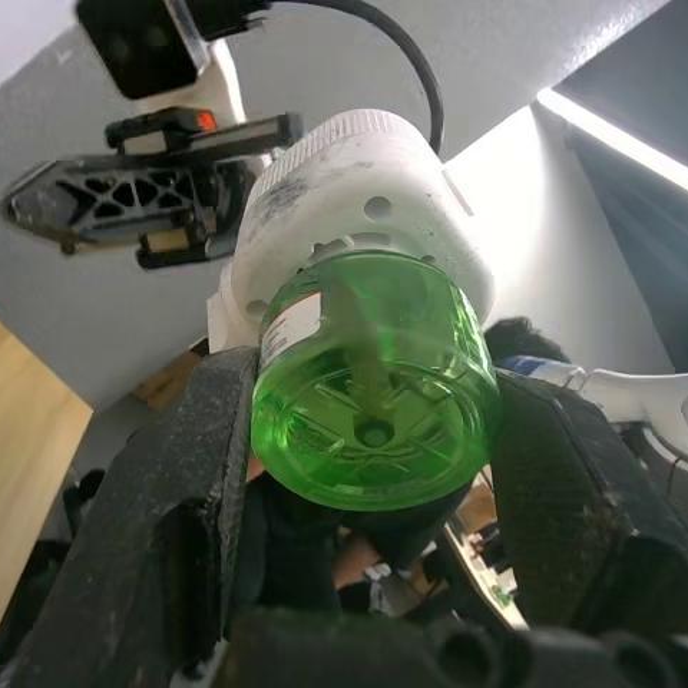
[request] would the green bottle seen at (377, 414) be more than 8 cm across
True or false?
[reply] False.
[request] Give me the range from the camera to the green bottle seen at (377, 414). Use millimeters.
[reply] 94 mm.
